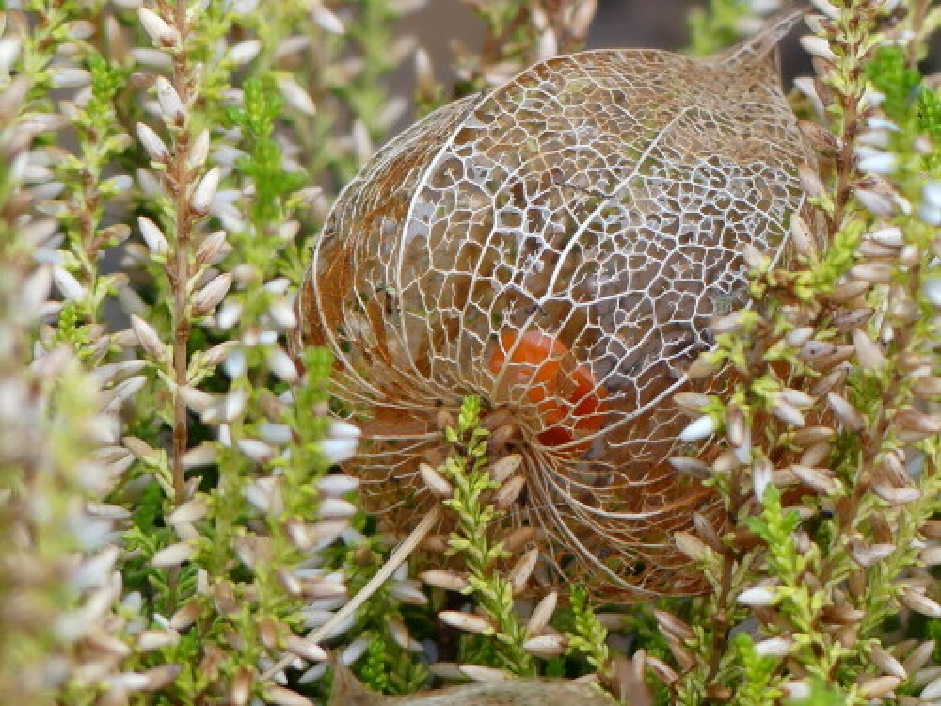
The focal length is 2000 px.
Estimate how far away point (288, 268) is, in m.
0.178
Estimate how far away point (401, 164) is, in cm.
16.5
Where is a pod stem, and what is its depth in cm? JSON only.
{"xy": [366, 588], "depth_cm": 15.5}
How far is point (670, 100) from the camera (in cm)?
16.7
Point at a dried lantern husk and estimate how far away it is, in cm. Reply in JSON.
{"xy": [558, 287], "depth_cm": 15.7}
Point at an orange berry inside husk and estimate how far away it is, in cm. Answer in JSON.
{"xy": [552, 386], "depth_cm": 15.7}
